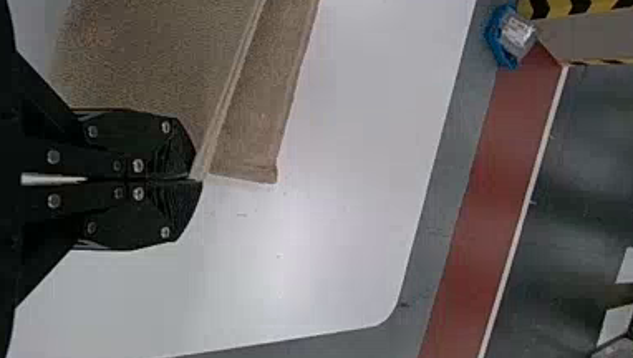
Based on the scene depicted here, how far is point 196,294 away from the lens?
32.3 centimetres

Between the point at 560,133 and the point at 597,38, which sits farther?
the point at 560,133

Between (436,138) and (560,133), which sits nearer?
(436,138)

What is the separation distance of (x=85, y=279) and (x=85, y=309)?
0.079 ft

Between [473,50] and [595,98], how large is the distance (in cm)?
210.1

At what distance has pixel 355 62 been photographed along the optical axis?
380 mm

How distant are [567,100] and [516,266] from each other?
1373mm

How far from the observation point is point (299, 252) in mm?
385

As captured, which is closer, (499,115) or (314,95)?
(314,95)

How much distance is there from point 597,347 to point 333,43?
6.75 m

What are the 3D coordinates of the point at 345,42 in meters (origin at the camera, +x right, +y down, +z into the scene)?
(0.030, -0.140, 0.367)

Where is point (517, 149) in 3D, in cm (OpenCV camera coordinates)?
(138.2, -19.9, 243.4)

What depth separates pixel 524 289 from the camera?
3.00 metres

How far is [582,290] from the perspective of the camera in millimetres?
4101

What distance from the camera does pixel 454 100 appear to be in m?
1.89

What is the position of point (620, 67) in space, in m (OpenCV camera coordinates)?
(2.927, -1.078, 3.384)

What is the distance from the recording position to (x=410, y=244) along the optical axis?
496 mm

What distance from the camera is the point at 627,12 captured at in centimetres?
173.7

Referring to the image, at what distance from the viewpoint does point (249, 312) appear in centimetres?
36.1

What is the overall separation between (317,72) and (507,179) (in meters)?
2.45

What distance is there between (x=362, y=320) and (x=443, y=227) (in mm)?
1724

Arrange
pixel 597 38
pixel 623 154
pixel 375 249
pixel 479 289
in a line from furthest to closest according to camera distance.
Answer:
pixel 623 154 → pixel 479 289 → pixel 597 38 → pixel 375 249

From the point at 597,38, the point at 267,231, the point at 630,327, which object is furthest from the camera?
the point at 630,327
